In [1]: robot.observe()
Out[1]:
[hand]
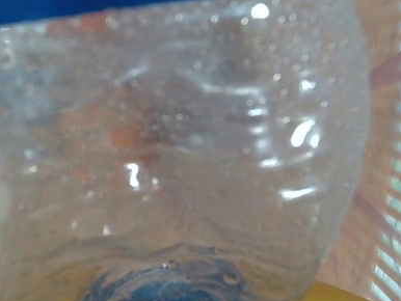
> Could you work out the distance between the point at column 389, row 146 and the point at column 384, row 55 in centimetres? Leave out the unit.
6.9
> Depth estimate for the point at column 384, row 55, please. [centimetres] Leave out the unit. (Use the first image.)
31.1
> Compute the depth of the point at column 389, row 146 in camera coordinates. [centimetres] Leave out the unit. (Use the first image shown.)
32.4
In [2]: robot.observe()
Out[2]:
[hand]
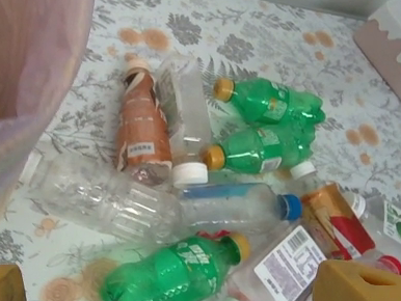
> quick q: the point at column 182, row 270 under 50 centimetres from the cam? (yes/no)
yes
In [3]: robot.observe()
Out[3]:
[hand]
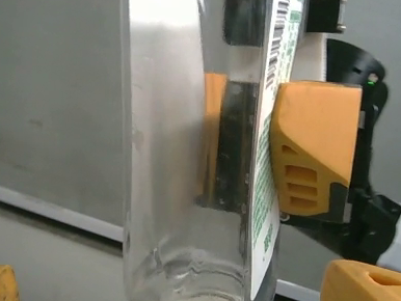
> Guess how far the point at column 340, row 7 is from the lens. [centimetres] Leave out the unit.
20.6
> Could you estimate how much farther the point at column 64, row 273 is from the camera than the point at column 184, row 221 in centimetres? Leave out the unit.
73.1
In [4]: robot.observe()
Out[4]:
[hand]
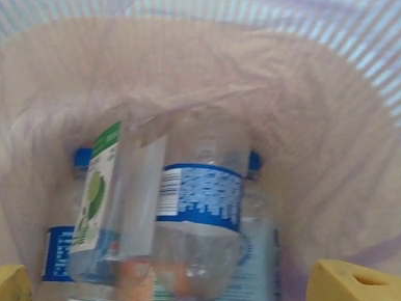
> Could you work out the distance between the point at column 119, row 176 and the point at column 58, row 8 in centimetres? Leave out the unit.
12.8
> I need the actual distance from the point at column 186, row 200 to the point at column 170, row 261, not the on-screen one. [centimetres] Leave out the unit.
4.3
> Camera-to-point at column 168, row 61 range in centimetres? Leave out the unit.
24.5
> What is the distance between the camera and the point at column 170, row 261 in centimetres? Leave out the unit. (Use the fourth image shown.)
28.0
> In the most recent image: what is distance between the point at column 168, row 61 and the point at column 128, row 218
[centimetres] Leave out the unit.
11.4
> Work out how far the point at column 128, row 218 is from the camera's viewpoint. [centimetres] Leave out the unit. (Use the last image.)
28.7
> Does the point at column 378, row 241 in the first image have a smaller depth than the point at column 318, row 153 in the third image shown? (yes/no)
no
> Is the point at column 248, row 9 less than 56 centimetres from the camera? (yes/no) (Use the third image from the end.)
no
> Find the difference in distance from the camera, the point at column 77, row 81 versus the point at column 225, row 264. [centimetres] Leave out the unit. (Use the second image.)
7.3
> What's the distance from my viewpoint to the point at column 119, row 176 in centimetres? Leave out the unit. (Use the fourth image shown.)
28.5
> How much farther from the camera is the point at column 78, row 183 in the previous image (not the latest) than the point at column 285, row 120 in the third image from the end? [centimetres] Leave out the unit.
25.4
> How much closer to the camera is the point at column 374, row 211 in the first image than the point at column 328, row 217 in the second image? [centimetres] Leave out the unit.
17.6
